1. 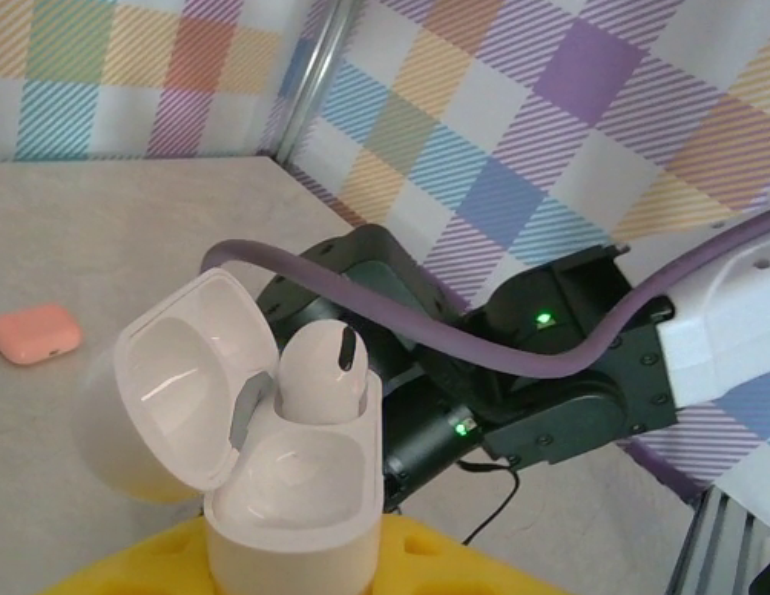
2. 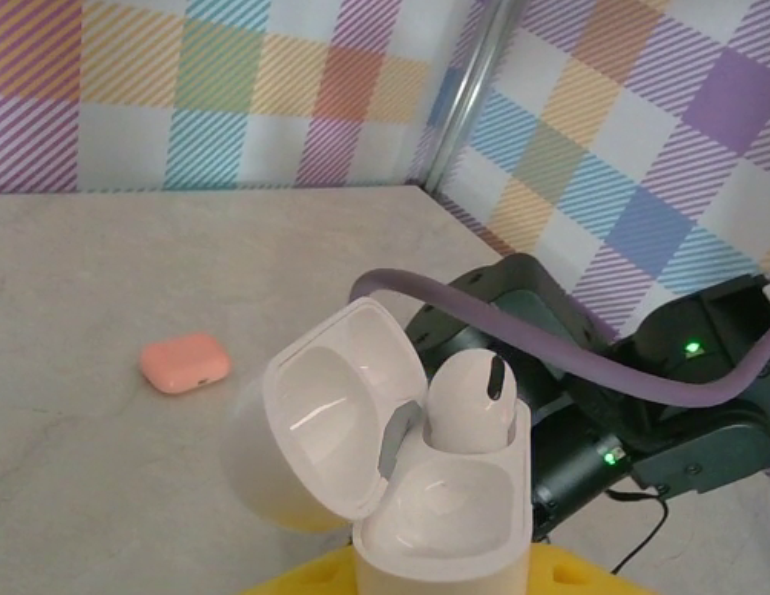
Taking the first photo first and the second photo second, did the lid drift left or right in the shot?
Right.
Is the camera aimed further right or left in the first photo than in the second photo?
Right.
